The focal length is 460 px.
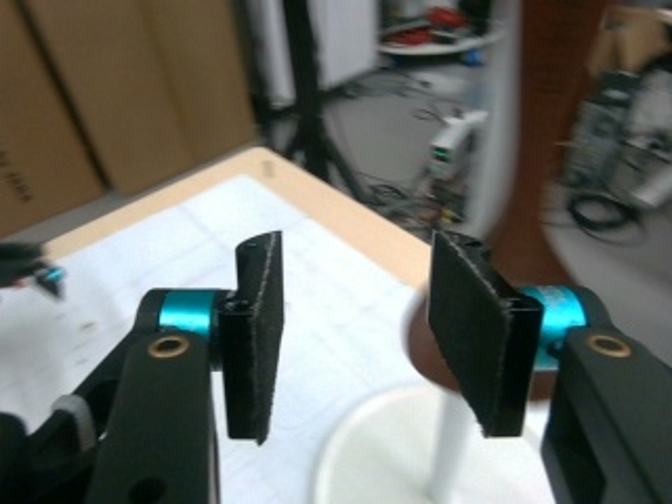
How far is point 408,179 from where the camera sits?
1841 millimetres

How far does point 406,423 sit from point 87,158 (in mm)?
1903

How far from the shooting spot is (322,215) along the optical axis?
0.70 meters

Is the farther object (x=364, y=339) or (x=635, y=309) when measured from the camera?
(x=635, y=309)

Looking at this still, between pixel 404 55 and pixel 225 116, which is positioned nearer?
pixel 225 116

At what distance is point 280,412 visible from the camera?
17.59 inches

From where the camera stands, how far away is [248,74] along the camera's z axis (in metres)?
2.13

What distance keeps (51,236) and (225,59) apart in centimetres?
104.4

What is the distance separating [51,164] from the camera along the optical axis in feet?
5.83

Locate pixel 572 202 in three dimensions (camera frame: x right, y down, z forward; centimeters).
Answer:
(83.8, -17.6, 166.6)

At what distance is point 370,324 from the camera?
0.52m

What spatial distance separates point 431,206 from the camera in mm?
1700

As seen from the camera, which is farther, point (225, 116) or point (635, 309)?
point (225, 116)

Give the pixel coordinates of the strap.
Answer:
[551, 108]

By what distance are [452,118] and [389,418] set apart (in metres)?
2.00

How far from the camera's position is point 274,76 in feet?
6.91

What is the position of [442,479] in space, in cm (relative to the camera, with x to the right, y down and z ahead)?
(7.6, 16.4, 33.1)

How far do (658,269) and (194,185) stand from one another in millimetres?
1387
